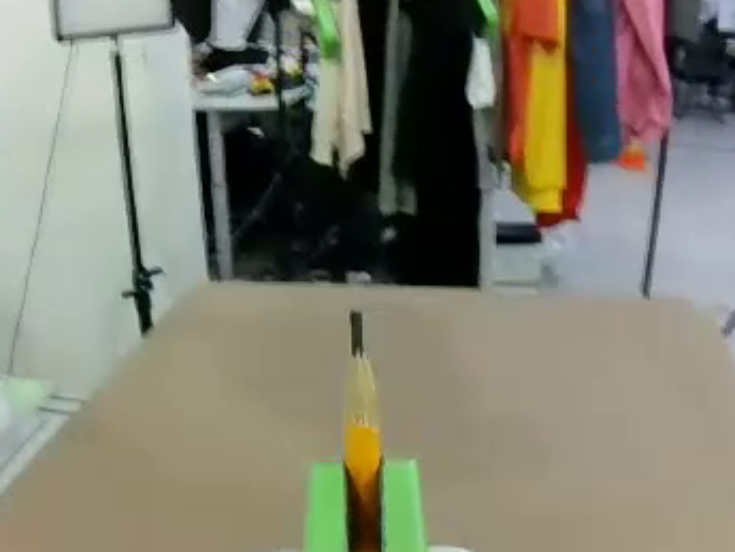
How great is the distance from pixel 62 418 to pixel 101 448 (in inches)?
13.39

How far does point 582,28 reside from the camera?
1.747m

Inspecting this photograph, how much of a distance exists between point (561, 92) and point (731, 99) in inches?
175.98

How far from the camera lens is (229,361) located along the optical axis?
0.736m

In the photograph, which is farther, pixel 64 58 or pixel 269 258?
pixel 269 258

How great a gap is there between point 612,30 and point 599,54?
0.068 meters

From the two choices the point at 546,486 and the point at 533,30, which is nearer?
the point at 546,486

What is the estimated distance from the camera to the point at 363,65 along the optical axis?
1842mm

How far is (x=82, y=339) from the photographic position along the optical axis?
6.042 feet

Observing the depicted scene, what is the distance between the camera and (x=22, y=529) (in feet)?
1.649

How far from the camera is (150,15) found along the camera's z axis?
1.046 metres

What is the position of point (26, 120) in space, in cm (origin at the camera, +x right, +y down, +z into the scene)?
(-74.6, -34.5, 156.5)

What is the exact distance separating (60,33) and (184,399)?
0.695 metres

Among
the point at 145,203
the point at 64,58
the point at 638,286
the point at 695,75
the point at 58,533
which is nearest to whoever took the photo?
the point at 58,533

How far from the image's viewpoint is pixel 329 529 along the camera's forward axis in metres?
0.125

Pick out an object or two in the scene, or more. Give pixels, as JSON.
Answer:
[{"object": "pencil", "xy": [358, 406]}]

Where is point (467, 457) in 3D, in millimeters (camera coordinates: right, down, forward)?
(77, 139, 582)

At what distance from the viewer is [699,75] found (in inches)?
215.33
